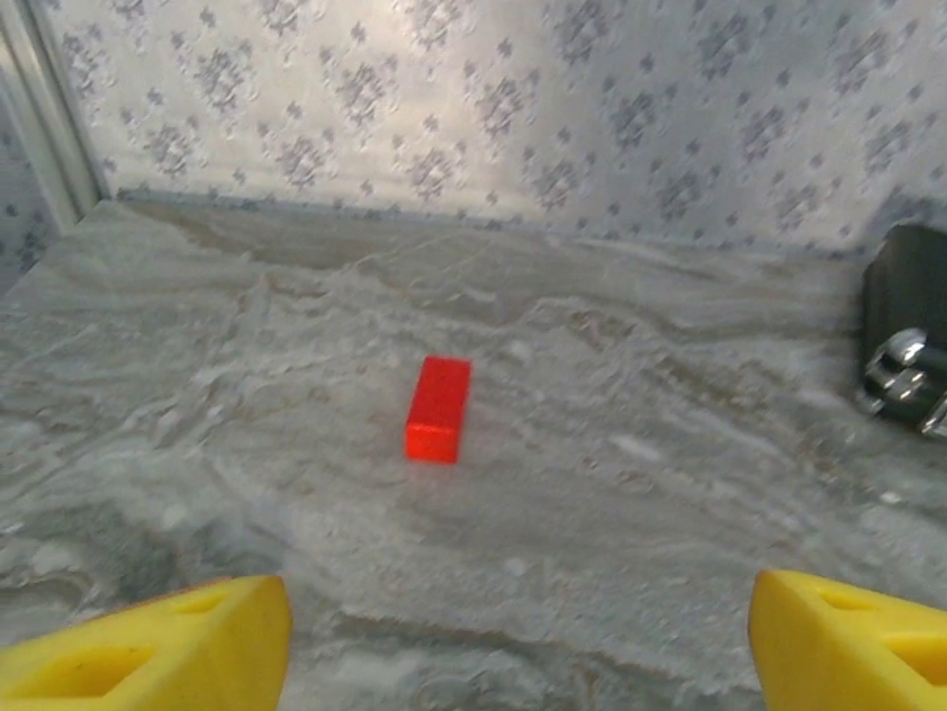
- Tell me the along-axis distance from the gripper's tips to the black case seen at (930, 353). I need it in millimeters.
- 278 mm ahead.
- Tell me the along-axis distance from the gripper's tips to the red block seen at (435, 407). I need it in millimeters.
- 238 mm ahead.
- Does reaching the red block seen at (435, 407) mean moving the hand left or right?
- From what I can see, left.
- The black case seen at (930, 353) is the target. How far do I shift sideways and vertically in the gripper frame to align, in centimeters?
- Shift 25.5 cm to the right and 7.6 cm down.
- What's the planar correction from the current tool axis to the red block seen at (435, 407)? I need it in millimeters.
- The sideways and vertical offset from the gripper's axis to the red block seen at (435, 407) is 45 mm to the left and 95 mm down.
